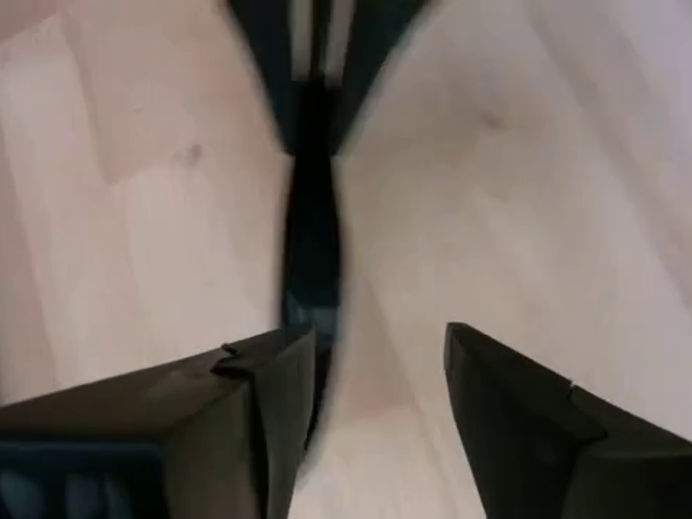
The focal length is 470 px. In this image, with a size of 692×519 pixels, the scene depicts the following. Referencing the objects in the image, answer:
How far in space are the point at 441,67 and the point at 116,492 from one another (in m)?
0.189

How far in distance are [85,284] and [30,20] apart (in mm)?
145

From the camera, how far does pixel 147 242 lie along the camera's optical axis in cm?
19.9

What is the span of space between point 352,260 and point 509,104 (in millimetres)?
85

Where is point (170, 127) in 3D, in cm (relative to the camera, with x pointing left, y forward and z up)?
(7.9, 20.6, 5.9)

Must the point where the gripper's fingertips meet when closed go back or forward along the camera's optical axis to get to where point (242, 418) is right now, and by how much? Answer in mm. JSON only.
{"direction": "back", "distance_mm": 46}

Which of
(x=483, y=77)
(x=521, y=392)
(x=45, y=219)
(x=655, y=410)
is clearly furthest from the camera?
(x=45, y=219)

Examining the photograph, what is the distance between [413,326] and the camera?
174mm

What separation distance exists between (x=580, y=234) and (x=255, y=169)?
0.418 ft

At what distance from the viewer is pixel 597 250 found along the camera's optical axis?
0.168 m

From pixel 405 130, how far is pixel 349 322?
0.079 meters

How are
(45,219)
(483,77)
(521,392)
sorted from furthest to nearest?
(45,219) → (483,77) → (521,392)

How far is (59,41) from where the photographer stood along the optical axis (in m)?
0.225

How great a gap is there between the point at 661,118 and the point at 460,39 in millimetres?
79

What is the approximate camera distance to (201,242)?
19.4 centimetres

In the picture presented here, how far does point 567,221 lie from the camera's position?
0.171 meters

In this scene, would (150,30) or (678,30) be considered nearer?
(678,30)

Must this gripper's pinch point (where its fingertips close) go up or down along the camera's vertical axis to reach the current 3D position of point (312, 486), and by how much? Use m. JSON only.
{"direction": "down", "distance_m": 0.064}

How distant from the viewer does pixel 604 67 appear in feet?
0.584

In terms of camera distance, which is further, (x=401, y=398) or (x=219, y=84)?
(x=219, y=84)

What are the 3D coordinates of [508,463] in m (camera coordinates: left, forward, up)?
(-0.027, 0.079, -0.034)

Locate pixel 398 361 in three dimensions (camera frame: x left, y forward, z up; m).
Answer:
(-0.019, 0.173, -0.038)

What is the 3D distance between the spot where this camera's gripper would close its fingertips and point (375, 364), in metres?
0.068

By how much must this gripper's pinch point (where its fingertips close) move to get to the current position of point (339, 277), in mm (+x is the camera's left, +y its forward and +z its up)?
(7, 72, 13)

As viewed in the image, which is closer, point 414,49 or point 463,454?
point 463,454

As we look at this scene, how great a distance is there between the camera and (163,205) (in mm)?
200

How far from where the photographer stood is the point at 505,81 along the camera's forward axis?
0.184 m
